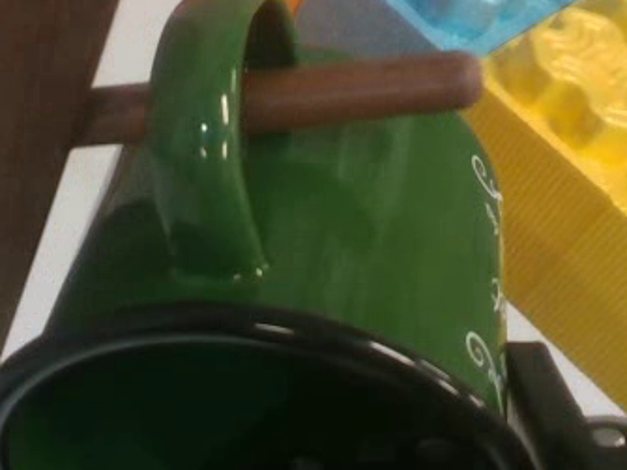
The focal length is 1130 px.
Prompt: Which is further into the scene, point column 111, row 75 or point column 614, row 42?
Response: point column 614, row 42

Prompt: In three-dimensional space, how far apart are point column 614, row 42 and point column 111, row 75 (mm)? Roughly is fine.
Response: 504 mm

Prompt: Let me check the distance from point column 624, row 143 to point column 478, row 120. In mm, please. Roughly is fine.
Response: 111 mm

